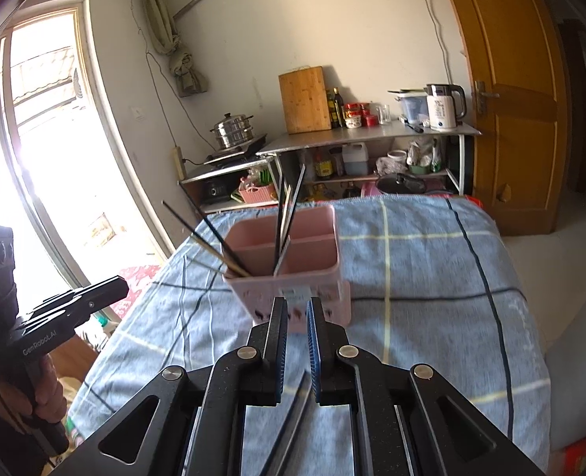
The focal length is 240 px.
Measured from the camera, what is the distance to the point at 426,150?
1303 millimetres

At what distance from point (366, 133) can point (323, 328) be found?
1282mm

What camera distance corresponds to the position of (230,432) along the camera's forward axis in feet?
0.145

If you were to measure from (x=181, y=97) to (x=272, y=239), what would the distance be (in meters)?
1.747

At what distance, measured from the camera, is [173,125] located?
1436mm

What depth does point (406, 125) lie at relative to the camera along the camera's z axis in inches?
45.78

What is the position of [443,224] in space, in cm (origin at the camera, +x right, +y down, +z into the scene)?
(30.7, -3.0, 42.6)

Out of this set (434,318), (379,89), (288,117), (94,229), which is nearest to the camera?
(434,318)

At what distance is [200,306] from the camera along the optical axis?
1.385 feet

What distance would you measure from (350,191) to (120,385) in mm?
1659

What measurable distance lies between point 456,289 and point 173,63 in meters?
2.045

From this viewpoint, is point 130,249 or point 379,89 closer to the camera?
point 379,89

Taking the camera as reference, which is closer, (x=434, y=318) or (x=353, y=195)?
(x=434, y=318)

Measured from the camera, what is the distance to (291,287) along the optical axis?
282mm

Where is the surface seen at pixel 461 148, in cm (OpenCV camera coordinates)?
(83.7, -45.3, 93.6)

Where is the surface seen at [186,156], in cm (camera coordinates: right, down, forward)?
(-77.7, -59.9, 157.4)

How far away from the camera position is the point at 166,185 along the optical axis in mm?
1451

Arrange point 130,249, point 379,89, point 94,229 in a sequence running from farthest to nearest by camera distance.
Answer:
1. point 94,229
2. point 130,249
3. point 379,89

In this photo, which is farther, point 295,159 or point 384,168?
point 295,159

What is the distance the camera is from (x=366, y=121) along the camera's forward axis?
1332 mm

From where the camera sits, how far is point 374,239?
0.453 metres

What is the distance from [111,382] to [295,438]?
1.181 feet

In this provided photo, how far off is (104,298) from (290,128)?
5.308 feet
